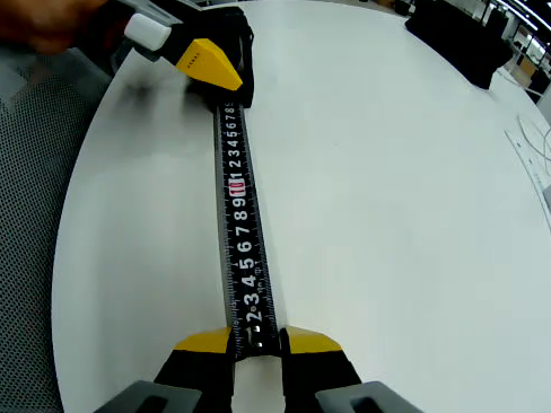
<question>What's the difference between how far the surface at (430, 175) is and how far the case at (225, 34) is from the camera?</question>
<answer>3.2 centimeters.</answer>
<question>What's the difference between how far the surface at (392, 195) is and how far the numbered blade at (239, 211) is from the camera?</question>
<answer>2.6 centimeters.</answer>
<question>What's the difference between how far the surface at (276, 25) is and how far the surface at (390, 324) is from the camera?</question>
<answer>18.3 centimeters.</answer>
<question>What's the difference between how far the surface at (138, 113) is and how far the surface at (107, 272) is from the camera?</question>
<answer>7.1 centimeters.</answer>
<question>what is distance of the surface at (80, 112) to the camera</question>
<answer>20.8 centimeters.</answer>
